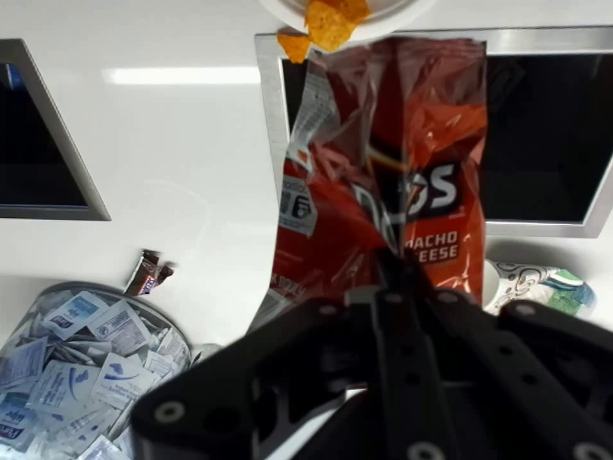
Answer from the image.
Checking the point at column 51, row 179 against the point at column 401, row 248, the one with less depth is the point at column 401, row 248.
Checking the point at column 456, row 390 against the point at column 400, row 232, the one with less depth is the point at column 456, row 390.
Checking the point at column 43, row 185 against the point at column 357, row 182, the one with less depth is the point at column 357, row 182.
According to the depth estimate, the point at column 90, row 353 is 51.9 cm from the camera.
